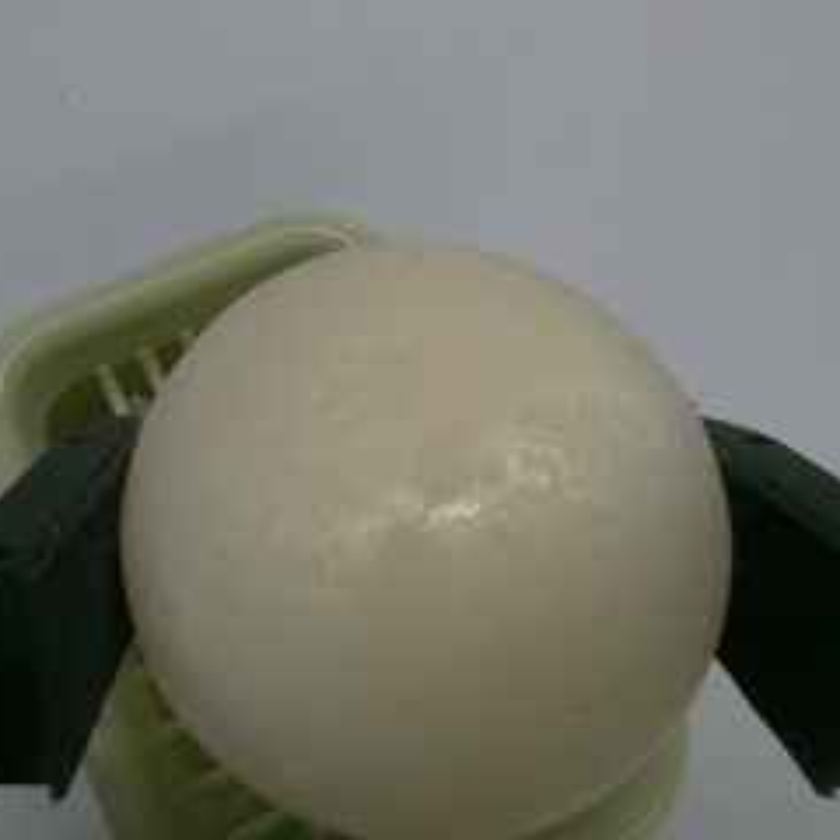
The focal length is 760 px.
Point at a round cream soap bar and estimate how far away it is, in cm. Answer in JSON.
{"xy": [425, 509], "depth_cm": 6.8}
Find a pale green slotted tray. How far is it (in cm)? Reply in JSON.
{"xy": [82, 358], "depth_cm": 14.1}
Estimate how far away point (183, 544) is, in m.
0.072
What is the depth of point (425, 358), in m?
0.074
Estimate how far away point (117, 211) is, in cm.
18.7
